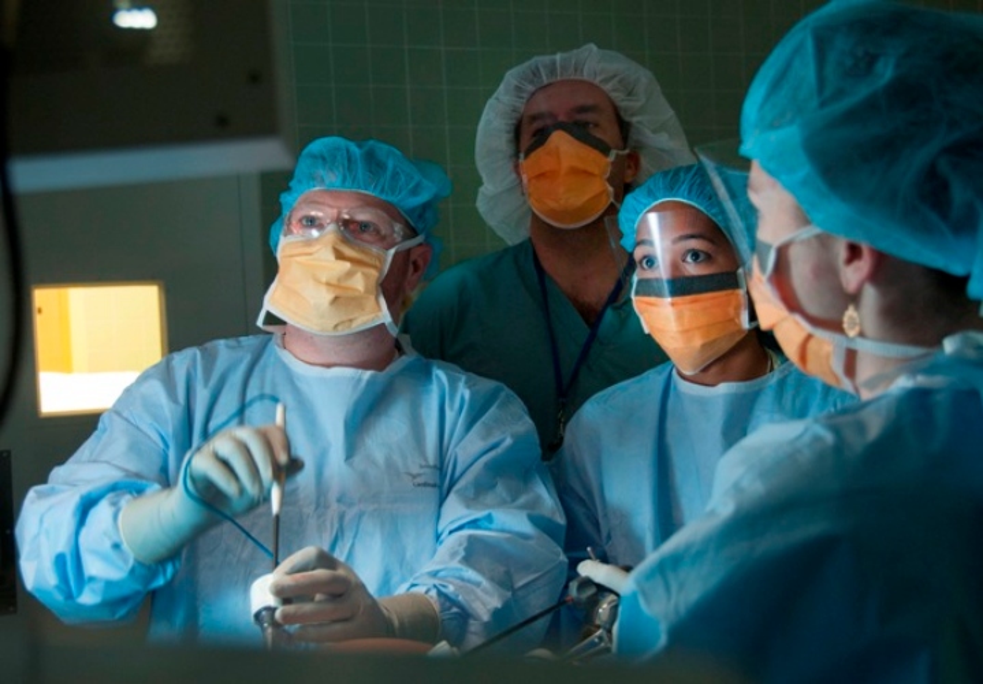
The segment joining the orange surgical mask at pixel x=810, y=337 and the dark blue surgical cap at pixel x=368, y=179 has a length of 69 centimeters.
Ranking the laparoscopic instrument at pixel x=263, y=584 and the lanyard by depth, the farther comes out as the lanyard.
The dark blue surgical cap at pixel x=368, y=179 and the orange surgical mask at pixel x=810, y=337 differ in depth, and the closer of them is the orange surgical mask.
